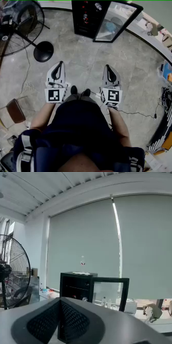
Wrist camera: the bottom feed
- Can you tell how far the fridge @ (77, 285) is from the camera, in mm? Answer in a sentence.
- From where the picture was taken, the fridge @ (77, 285) is about 900 mm away.
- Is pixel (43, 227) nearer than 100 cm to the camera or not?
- Nope
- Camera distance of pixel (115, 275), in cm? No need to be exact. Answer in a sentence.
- Along the camera's viewing axis, pixel (115, 275) is 138 cm out.
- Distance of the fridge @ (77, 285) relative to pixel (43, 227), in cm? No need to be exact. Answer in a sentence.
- The direct distance between pixel (43, 227) and the fridge @ (77, 285) works out to 190 cm.
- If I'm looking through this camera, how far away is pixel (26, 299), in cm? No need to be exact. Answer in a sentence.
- The depth of pixel (26, 299) is 88 cm.
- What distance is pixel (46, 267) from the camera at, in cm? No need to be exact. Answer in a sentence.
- Pixel (46, 267) has a depth from the camera of 192 cm.
